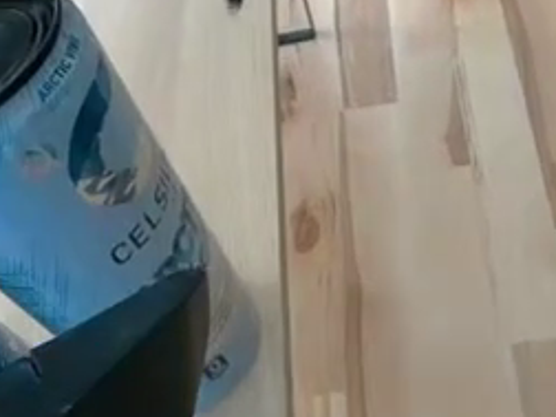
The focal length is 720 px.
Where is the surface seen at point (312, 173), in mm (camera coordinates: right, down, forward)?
(24, -25, 492)

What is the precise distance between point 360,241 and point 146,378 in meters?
0.375

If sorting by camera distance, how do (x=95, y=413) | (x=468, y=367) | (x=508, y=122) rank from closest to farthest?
(x=95, y=413) → (x=468, y=367) → (x=508, y=122)

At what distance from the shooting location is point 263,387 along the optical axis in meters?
0.259

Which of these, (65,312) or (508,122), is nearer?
(65,312)

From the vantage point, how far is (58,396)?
69 mm

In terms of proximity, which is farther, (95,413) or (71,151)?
(71,151)

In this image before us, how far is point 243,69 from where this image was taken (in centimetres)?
35.4

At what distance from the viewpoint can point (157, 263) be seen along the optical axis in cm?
20.6

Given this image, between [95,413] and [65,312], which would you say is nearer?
[95,413]

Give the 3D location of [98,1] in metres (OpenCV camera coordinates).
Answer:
(-0.102, -0.119, 0.415)

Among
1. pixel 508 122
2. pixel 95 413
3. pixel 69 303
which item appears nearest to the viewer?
pixel 95 413

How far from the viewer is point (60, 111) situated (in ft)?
0.542

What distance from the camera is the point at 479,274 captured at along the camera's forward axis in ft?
1.375

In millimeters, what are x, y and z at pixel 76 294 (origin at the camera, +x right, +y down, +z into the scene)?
(-53, 23, 198)

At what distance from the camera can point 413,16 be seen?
552mm

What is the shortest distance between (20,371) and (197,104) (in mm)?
281

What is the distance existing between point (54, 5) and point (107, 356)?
0.115 meters

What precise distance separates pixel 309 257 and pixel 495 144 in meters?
0.145

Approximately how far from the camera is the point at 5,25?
0.170m

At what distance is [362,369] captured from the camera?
1.332ft

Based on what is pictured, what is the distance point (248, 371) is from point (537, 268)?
0.729 ft

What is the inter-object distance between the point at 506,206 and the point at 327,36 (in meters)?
0.212
